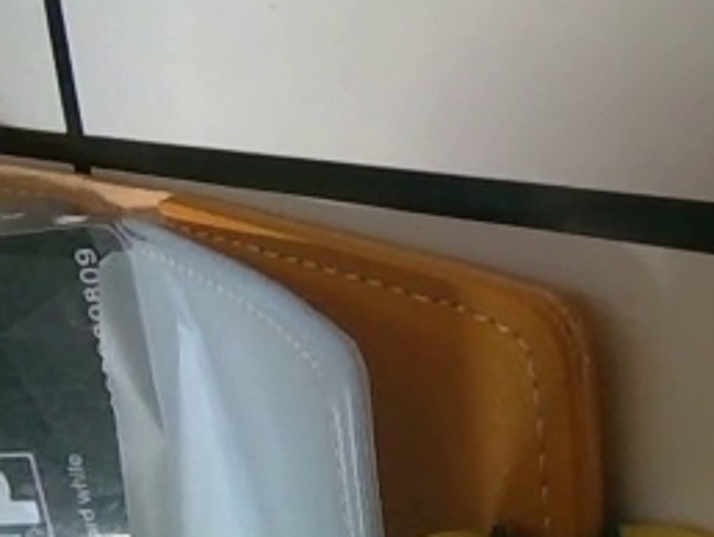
How far is point (424, 170) from me, looking through this camera? Reply in plain English.
Answer: It's about 9.6 cm away.
Note to self: check how much farther point (305, 300) is from the camera than point (643, 73). Reply in plain English.
Answer: Around 3.4 cm deeper.
Distance of point (510, 134) from the lens? Reply in plain English.
Answer: About 8.8 cm from the camera.
what is distance of point (579, 469) to the camera
Reply in plain English.
Answer: The depth is 8.9 cm.
What is the depth value of point (92, 427)? Reply in plain English.
Answer: Somewhere near 13.5 cm.
For the log: distance between point (510, 134) and point (92, 427)? Reply in plain English.
Answer: That's roughly 7.0 cm.
How much distance lies between point (579, 469) and point (424, 170), point to point? Reply in plain English.
Answer: Straight line: 2.9 cm.
